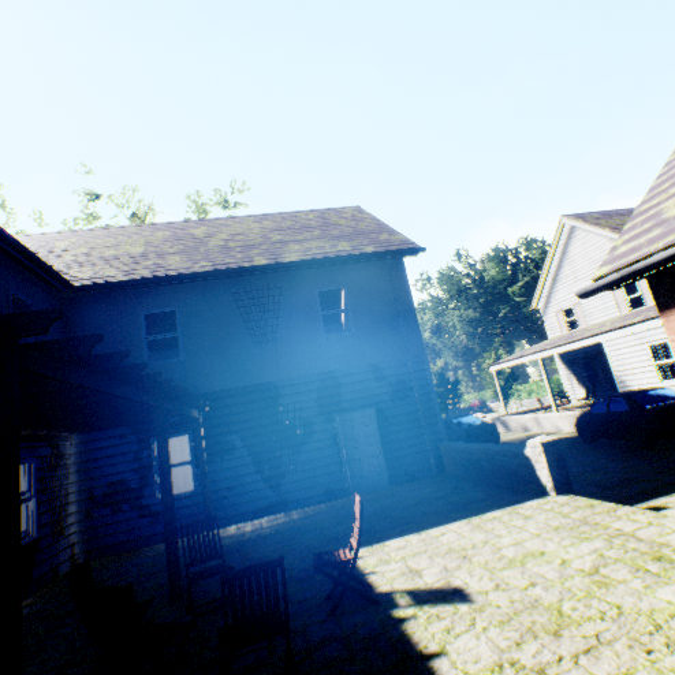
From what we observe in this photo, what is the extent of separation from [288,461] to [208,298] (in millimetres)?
5197

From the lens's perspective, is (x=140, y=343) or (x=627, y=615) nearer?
(x=627, y=615)

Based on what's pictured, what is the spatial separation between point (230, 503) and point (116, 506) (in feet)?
9.06

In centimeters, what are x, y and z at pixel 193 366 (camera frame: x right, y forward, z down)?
(-403, 1248, 77)

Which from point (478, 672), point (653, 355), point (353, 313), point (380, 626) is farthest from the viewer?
point (653, 355)

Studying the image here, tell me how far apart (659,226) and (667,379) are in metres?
14.6

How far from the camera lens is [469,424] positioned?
762 inches

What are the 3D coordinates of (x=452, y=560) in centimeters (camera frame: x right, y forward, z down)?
(156, 610, 298)

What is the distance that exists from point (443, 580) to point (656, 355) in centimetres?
1617

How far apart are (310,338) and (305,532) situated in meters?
5.50

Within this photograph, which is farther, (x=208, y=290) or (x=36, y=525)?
(x=208, y=290)

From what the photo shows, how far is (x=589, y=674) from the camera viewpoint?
11.0 feet

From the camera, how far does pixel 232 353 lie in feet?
41.8

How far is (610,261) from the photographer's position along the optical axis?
5.99 metres

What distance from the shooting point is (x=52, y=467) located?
1046 cm

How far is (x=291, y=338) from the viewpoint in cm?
1310

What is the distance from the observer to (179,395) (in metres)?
8.33

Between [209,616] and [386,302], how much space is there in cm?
968

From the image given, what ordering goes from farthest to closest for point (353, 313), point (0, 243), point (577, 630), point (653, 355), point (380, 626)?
point (653, 355)
point (353, 313)
point (0, 243)
point (380, 626)
point (577, 630)

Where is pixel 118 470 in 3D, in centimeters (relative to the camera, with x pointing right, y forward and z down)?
(-560, 1167, 336)

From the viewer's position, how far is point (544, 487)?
8368 millimetres

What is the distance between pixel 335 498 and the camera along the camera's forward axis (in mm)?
12409

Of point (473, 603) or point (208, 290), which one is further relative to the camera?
point (208, 290)
